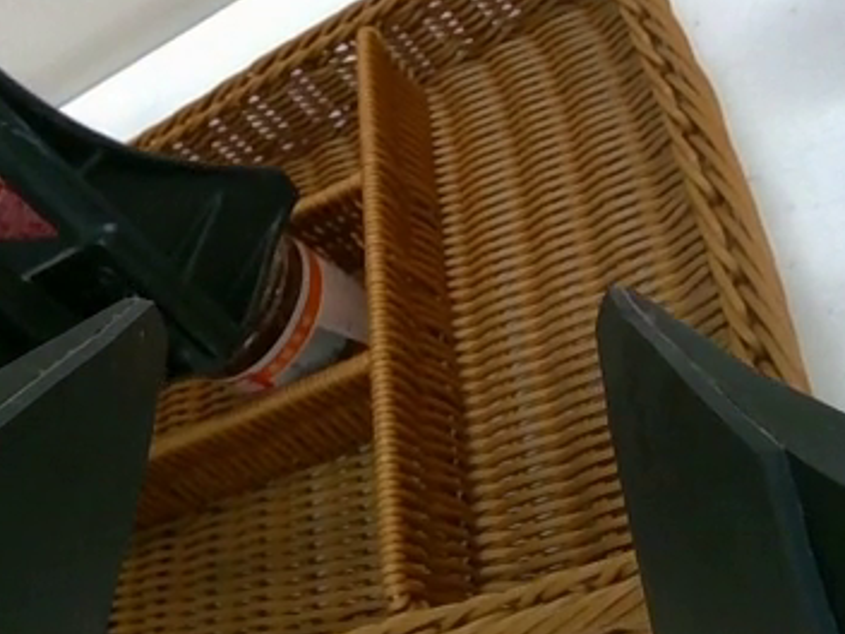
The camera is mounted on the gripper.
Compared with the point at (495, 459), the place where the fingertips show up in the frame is higher.
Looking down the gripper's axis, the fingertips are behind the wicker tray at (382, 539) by 2.0 centimeters.
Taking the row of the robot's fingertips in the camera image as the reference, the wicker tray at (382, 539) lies below it.
